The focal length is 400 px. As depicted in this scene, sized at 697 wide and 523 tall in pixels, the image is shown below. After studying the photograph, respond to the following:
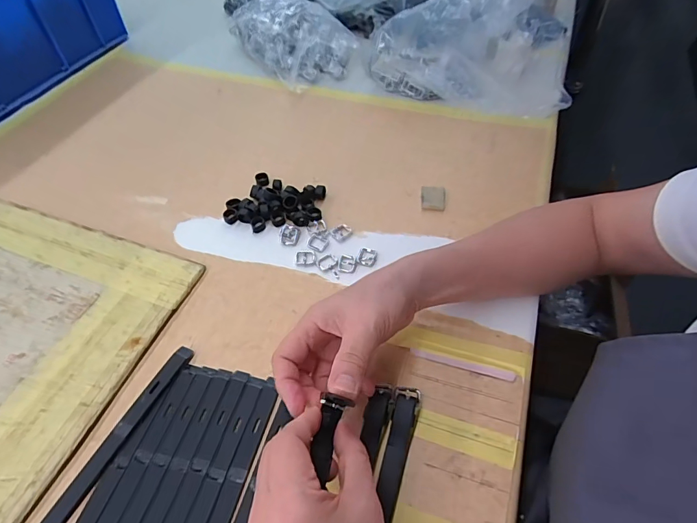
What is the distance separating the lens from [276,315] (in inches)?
16.07

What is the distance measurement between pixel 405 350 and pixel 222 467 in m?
0.18

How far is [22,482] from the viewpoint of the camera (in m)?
0.31

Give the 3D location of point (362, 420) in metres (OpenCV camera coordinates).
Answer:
(0.012, 0.132, 0.332)

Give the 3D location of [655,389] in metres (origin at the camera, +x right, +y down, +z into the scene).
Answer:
(0.187, 0.078, 0.245)

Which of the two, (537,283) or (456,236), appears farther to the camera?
(456,236)

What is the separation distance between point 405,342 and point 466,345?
0.06 m

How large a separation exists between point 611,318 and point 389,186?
0.86m

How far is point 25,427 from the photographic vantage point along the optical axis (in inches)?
13.33

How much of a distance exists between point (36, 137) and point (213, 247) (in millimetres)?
392

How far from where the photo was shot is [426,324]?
393mm

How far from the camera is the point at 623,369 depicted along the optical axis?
0.869ft

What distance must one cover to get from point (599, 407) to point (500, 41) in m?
0.59

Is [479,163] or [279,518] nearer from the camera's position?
[279,518]

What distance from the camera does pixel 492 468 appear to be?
309mm

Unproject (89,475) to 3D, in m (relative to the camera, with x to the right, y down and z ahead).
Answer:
(-0.205, 0.170, 0.318)

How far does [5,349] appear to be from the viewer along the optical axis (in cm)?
38.5

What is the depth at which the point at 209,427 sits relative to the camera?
0.34 m

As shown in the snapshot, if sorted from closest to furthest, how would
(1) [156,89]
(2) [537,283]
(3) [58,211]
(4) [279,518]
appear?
(4) [279,518] → (2) [537,283] → (3) [58,211] → (1) [156,89]

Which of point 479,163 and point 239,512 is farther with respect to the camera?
point 479,163

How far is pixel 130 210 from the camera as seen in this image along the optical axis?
51.2 cm

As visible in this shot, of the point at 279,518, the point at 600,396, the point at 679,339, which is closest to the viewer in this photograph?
the point at 279,518

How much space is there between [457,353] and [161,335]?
0.935 ft
